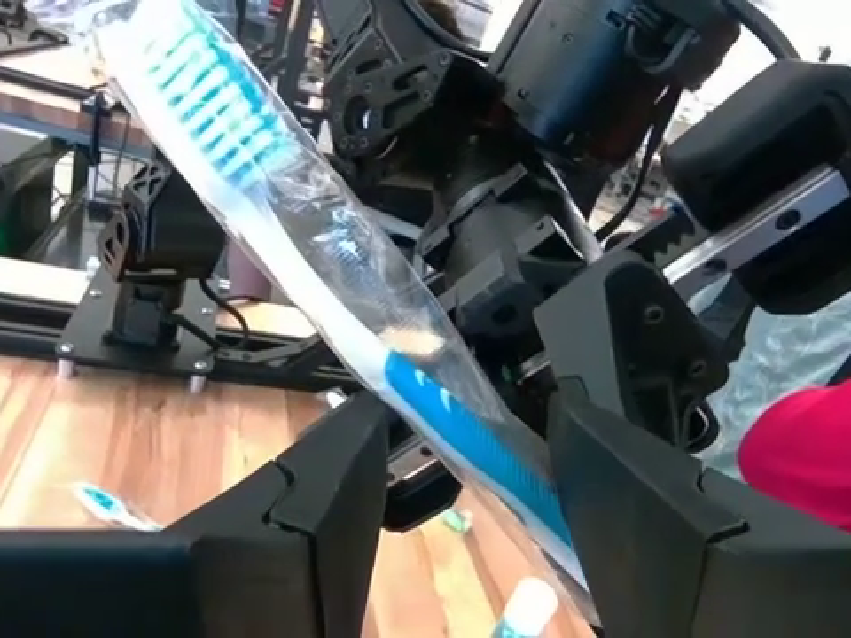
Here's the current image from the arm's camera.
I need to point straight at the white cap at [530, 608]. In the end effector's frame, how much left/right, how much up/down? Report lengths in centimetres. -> Go 5.0 centimetres right and 19.4 centimetres down.
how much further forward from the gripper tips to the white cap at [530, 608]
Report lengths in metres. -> Around 0.141 metres forward.
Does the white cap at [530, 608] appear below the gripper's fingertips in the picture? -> Yes.
